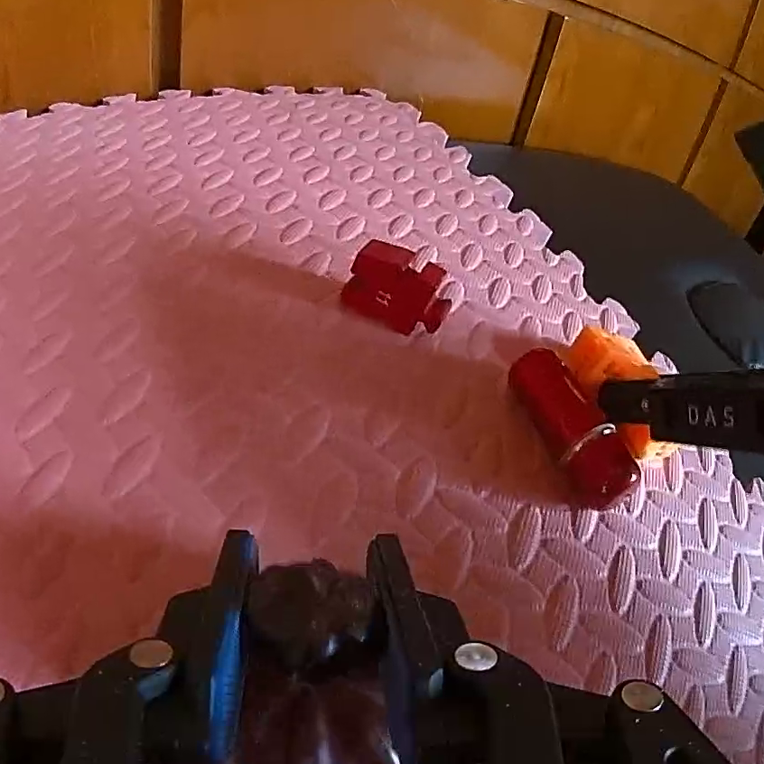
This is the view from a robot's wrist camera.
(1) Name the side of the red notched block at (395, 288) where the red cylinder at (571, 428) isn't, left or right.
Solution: Left.
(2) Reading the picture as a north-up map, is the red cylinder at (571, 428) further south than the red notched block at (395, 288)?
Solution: Yes.
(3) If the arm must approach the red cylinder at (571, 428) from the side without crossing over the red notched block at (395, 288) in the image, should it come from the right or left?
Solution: Right.
